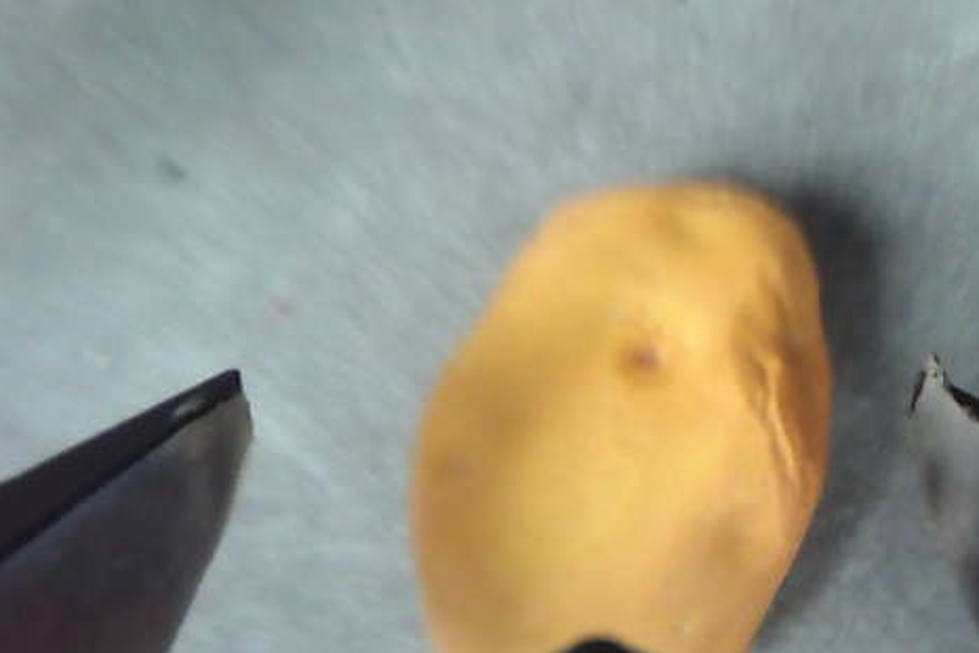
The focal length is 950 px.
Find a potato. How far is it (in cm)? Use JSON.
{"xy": [624, 439], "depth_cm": 13.0}
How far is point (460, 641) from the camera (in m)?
0.136
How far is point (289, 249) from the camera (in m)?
0.207
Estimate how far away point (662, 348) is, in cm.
13.3
